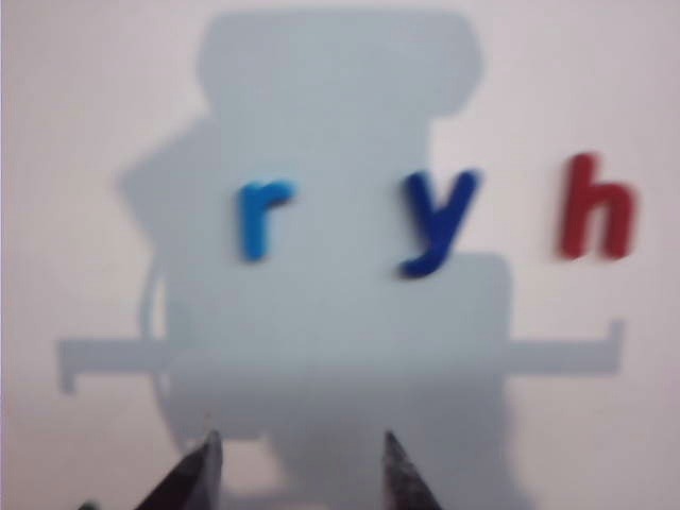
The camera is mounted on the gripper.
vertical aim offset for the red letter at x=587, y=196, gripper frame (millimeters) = up by 18
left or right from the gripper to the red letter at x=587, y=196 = right
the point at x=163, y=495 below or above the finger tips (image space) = below
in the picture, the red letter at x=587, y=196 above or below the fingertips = above
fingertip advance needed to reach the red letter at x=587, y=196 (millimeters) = 78
